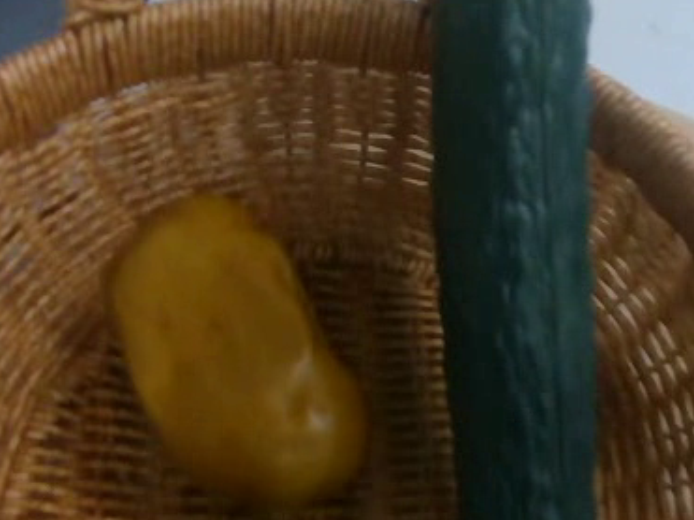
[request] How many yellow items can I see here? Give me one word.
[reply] One
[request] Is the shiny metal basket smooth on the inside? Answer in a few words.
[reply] It's not metal; it's woven wicker.
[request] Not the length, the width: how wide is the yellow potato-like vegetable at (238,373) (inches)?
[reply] 2.0 inches.
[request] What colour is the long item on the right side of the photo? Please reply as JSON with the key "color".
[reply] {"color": "dark green"}
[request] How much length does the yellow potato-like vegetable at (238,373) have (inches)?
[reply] 3.4 inches.
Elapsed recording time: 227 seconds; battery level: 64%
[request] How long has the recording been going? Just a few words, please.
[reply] 227 seconds
